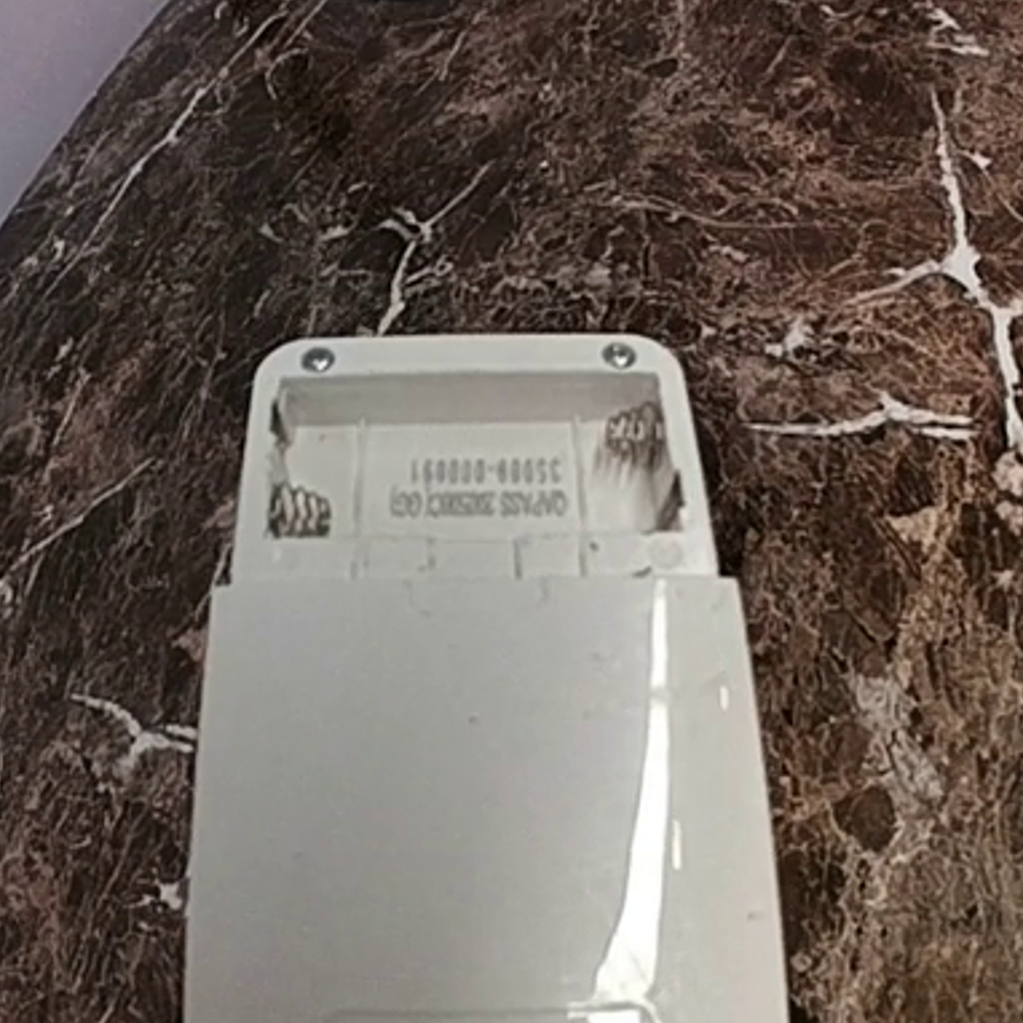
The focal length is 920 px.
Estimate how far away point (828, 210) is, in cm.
30.3
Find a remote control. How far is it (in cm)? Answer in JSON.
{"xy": [478, 823], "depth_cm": 7.9}
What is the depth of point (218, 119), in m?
0.504
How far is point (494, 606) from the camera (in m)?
0.089
